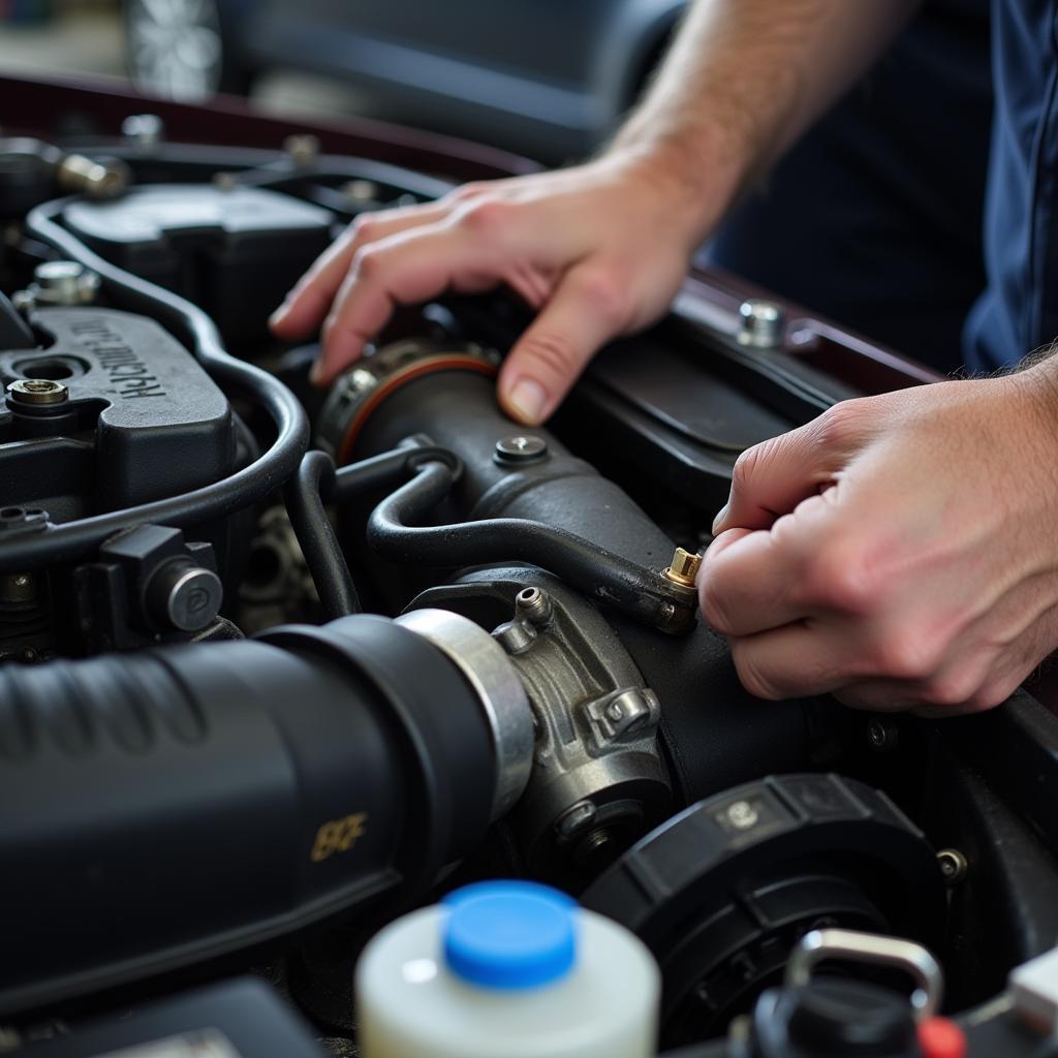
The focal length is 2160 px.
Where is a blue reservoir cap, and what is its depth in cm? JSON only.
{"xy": [510, 934], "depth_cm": 56.2}
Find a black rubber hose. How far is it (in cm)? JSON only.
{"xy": [520, 548], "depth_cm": 76.4}
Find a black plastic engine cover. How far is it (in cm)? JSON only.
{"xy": [209, 246], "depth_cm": 105.2}
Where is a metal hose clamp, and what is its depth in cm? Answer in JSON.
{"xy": [490, 694], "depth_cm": 68.5}
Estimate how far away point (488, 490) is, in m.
0.854
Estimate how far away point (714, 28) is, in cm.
124.0
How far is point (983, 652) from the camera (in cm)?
70.8
